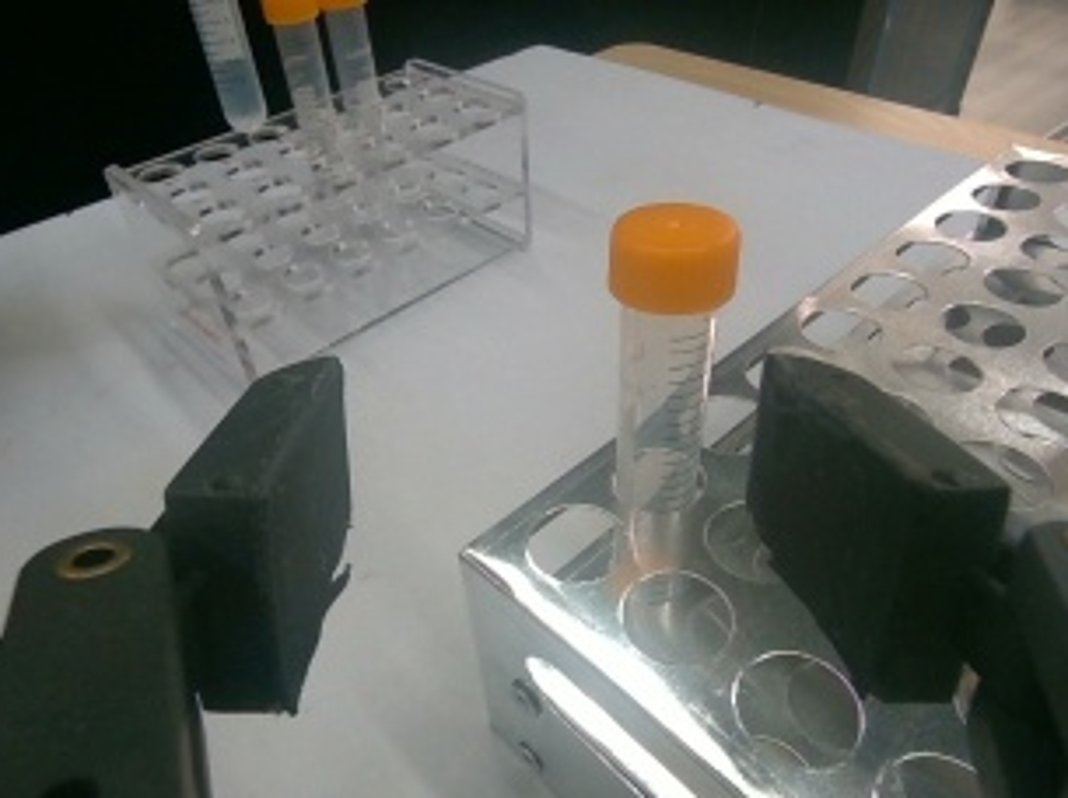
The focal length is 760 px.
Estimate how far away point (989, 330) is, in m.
0.182
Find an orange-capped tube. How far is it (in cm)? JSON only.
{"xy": [674, 239], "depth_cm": 12.0}
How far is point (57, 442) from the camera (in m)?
0.290
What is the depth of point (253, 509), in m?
0.071
